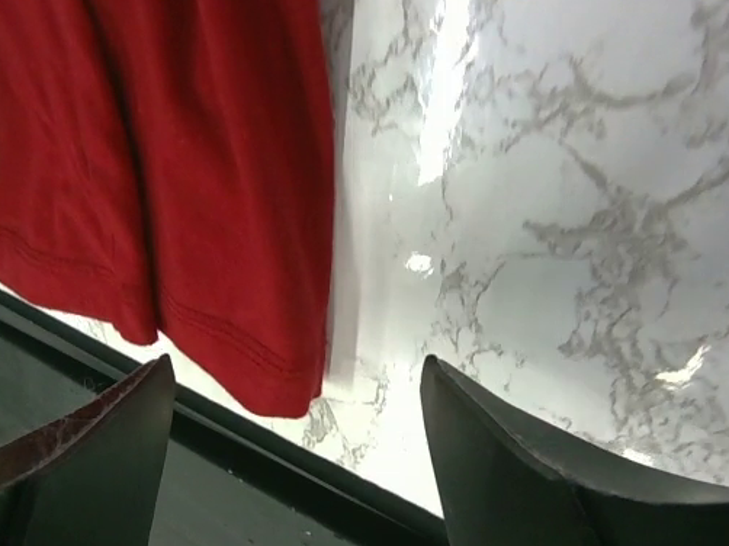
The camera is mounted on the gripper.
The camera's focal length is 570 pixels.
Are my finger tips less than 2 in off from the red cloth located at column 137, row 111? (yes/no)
no
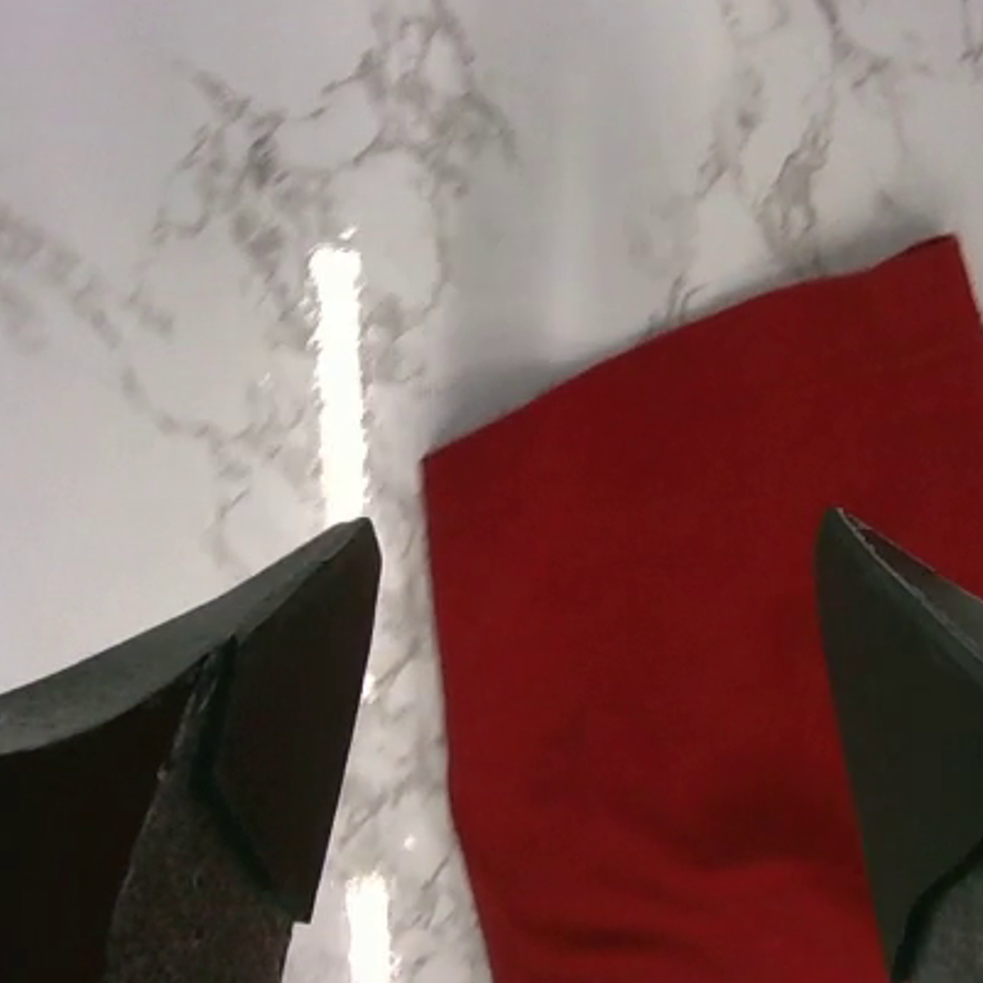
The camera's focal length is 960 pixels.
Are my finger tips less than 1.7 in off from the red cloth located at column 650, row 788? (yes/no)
no
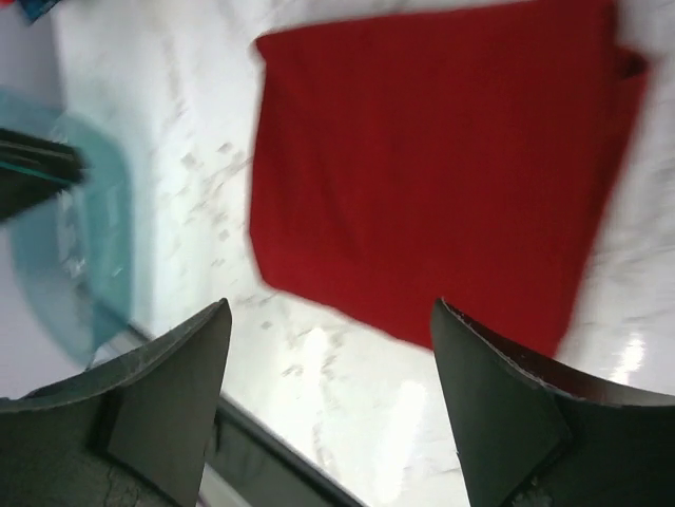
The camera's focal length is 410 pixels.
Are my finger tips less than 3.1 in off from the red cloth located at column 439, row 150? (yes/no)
no
